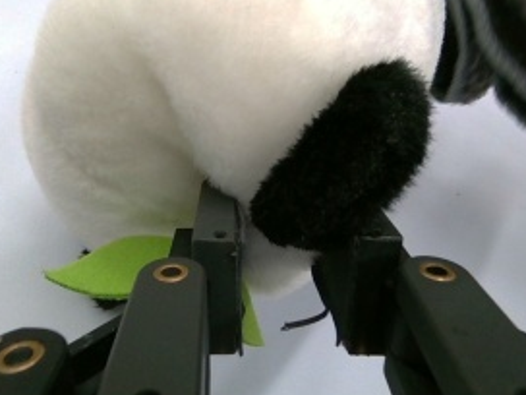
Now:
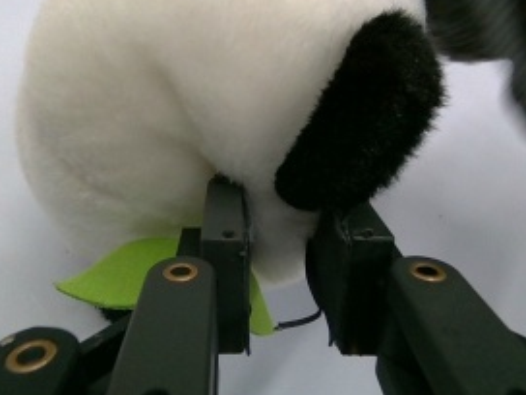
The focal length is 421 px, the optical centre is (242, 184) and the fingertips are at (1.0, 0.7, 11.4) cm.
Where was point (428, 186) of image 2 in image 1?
[445, 168]
